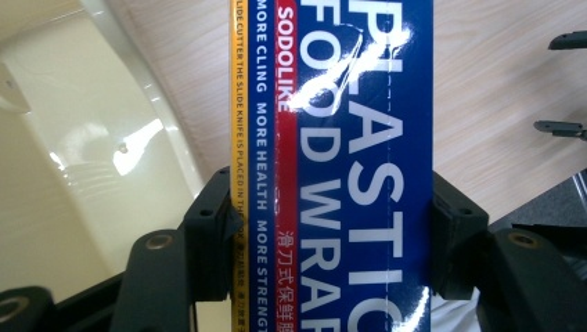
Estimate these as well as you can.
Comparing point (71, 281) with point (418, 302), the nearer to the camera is point (418, 302).
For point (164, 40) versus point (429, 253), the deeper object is point (164, 40).
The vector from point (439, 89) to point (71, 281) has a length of 0.439 m.
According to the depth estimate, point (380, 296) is 0.081 m from the camera.
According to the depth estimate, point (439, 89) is 0.372 m from the camera.
